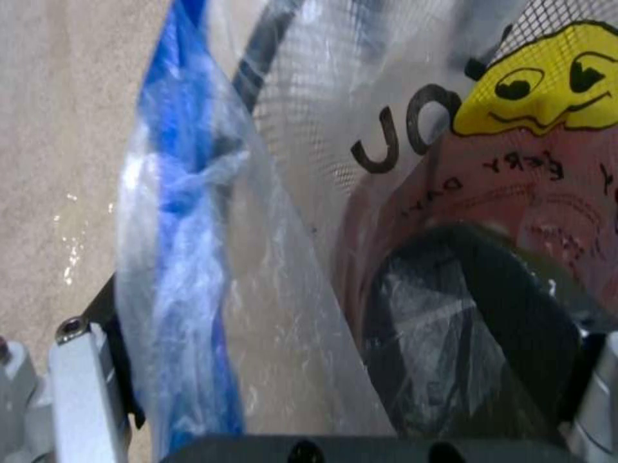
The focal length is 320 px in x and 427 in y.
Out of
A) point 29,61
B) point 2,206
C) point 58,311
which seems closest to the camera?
point 58,311

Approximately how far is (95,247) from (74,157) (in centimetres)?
12.9

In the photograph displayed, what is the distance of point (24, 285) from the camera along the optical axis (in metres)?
0.42

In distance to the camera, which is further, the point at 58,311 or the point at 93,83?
the point at 93,83

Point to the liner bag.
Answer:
(290,257)

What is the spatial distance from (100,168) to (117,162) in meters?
0.03

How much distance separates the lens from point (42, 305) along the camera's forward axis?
1.317 feet

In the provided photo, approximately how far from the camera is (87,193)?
43.5 cm

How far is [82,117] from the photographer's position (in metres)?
0.48

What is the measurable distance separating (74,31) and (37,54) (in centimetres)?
7.2

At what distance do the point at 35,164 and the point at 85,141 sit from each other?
88mm

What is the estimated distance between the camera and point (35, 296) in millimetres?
408

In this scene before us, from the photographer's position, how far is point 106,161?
0.44 m

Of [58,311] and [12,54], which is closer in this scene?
[58,311]

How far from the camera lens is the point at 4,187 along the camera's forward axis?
47.3 centimetres

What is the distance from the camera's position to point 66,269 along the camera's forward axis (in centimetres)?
40.8

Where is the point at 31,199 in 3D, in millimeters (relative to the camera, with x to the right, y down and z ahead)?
(-409, -33, 454)

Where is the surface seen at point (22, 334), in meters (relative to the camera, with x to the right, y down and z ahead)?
(-0.367, 0.101, 0.396)
